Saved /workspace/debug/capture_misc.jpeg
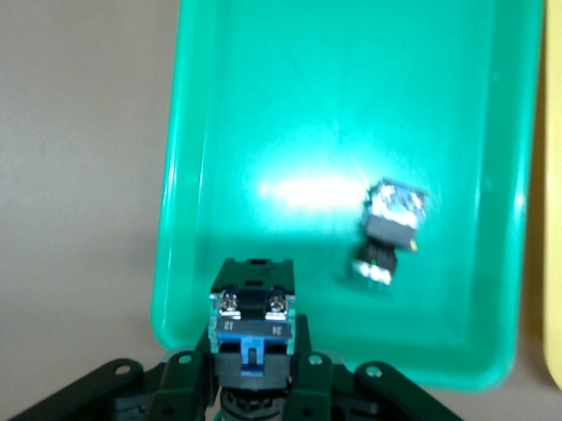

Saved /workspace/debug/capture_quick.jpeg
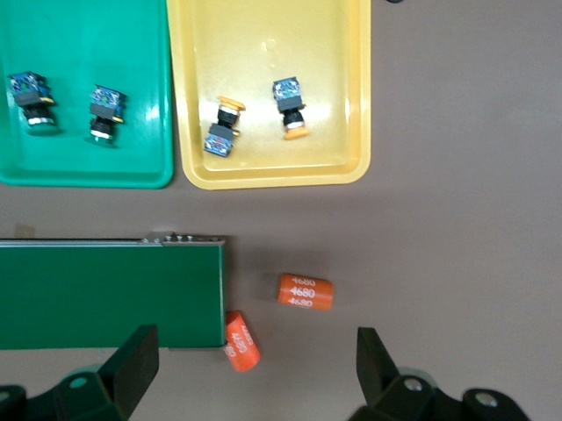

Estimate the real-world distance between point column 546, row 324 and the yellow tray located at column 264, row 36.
Just about 65.3 centimetres.

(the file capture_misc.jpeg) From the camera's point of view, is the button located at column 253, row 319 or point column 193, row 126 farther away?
Point column 193, row 126 is farther.

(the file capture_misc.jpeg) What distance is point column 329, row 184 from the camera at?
Its depth is about 26.0 centimetres.

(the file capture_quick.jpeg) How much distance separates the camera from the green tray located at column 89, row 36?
The green tray located at column 89, row 36 sits about 46.4 centimetres away.

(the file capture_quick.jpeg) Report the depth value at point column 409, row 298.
Estimated at 55.5 centimetres.

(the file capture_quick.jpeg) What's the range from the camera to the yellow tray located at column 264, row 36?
Maybe 47.1 centimetres.

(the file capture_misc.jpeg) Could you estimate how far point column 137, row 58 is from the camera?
27.4 centimetres, roughly.

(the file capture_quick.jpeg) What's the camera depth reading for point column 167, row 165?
Somewhere near 47.9 centimetres.

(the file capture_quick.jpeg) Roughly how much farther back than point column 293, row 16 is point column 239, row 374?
Just about 10.2 centimetres.

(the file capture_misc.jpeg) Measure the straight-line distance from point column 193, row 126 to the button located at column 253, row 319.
It comes to 18.0 centimetres.

